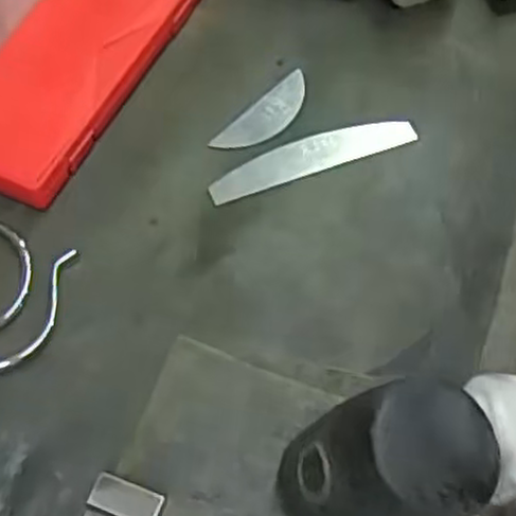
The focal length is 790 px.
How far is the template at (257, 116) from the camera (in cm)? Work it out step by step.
Endpoints: (209, 147), (301, 69)
Physical span ≈ 9.0 cm
Span in the image = √((301 - 209)² + (147 - 69)²) = 121 px
Depth = focal length × physical span / span in the image = 790 × 9.0 / 121 = 58.8 cm
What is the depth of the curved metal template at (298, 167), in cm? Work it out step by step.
Endpoints: (208, 189), (410, 122)
Physical span ≈ 15.3 cm
Span in the image = √((410 - 208)² + (189 - 122)²) = 213 px
Depth = focal length × physical span / span in the image = 790 × 15.3 / 213 = 56.7 cm
